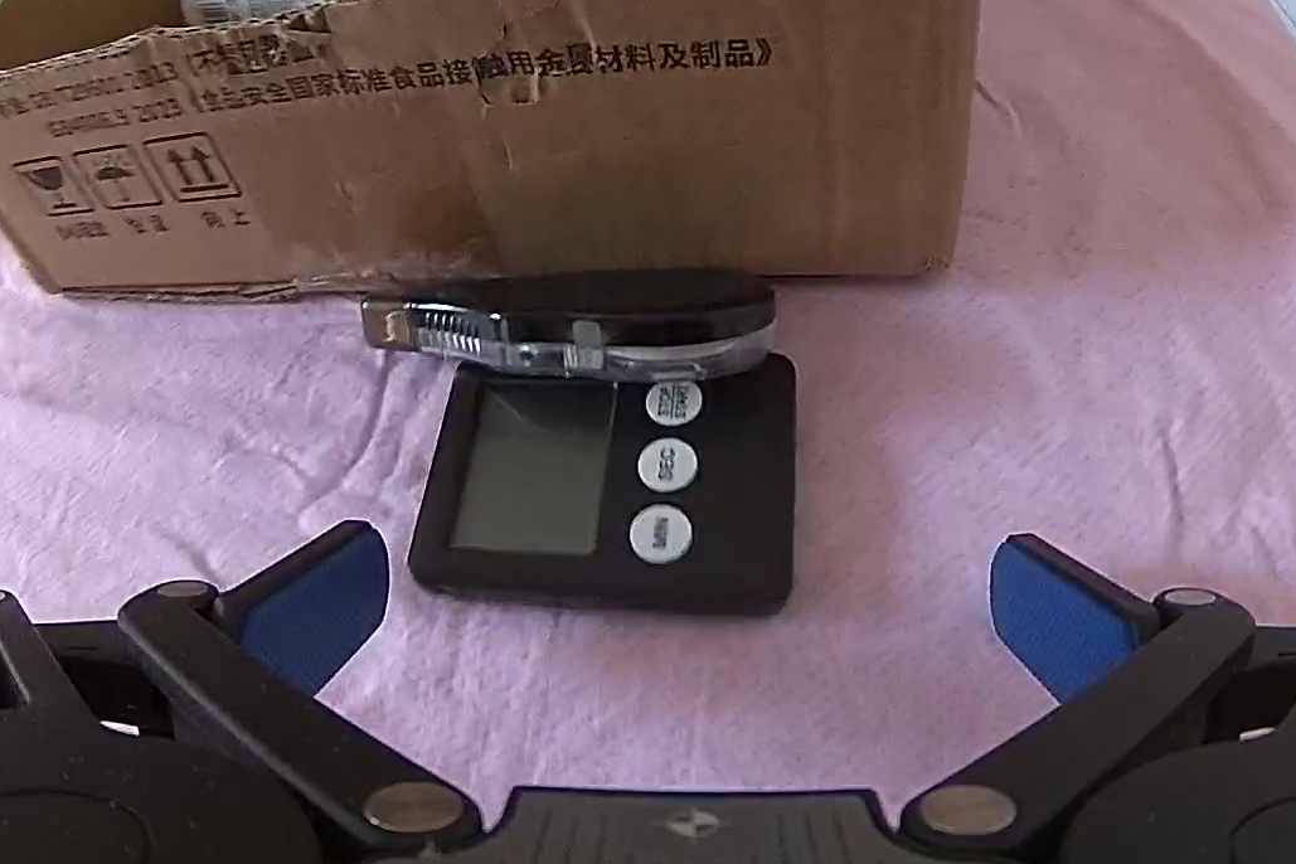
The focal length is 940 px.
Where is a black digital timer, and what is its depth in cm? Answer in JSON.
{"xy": [567, 491], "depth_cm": 17.0}
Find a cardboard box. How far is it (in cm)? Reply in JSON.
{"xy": [770, 116], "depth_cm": 16.7}
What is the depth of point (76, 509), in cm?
18.5
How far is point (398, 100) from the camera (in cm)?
17.0
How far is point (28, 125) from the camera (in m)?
0.178
